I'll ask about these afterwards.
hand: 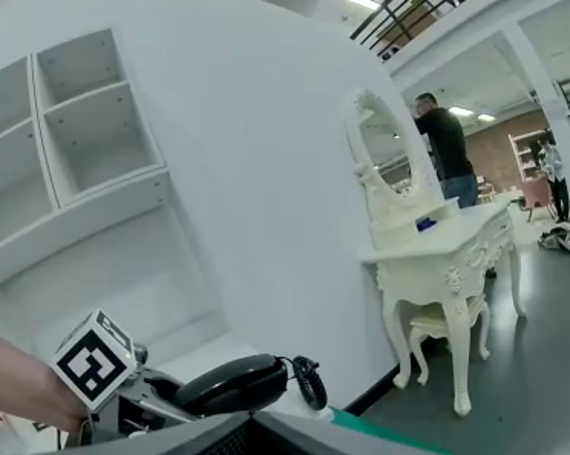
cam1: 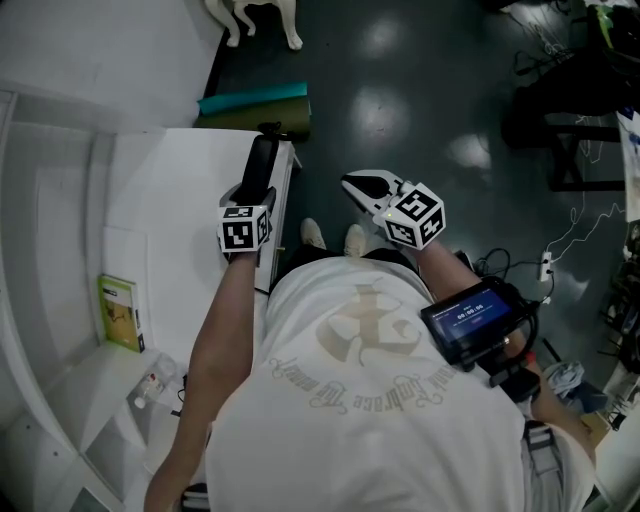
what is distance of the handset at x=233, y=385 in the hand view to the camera 8.3 in
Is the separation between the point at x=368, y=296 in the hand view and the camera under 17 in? No
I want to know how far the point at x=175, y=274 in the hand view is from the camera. 27.7 in
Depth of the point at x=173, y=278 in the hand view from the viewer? 27.5 in
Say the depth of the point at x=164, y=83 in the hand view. 32.1 in
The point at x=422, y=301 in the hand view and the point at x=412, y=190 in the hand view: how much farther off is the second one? 17.9 in
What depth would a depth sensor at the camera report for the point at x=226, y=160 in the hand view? 33.9 in
